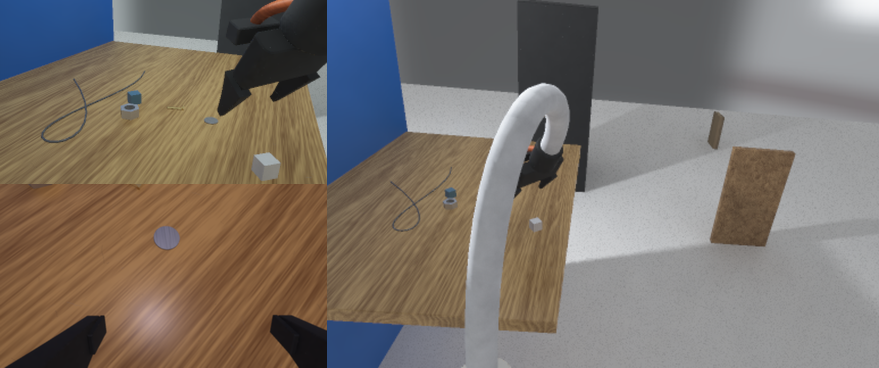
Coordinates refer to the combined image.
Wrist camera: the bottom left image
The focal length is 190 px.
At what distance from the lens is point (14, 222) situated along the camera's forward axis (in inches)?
7.15

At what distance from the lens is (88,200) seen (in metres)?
0.195

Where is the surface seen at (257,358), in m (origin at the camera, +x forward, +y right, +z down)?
(0.160, 0.079, 0.069)

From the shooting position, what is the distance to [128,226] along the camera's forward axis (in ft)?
0.620

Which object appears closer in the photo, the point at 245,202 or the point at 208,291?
the point at 208,291

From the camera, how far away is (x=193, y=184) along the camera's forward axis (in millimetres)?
211

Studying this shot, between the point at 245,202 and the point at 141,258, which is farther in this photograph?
the point at 245,202

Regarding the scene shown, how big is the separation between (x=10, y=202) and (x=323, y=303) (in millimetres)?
317

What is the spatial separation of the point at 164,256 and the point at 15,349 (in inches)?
5.65

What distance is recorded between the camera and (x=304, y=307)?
0.578 feet

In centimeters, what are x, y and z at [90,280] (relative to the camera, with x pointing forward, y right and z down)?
(17.0, -6.5, 0.4)

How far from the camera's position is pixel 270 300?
17.6 cm

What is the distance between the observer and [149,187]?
20.5 centimetres

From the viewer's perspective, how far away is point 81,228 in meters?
0.185

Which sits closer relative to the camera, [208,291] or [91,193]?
[208,291]

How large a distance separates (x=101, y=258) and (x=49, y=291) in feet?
0.169

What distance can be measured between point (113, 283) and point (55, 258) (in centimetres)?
5.9
